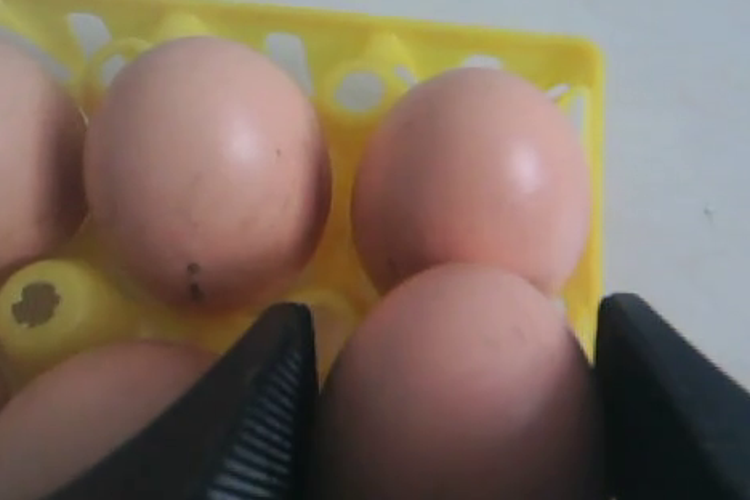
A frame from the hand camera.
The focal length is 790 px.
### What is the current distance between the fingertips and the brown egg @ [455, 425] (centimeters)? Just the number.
2.7

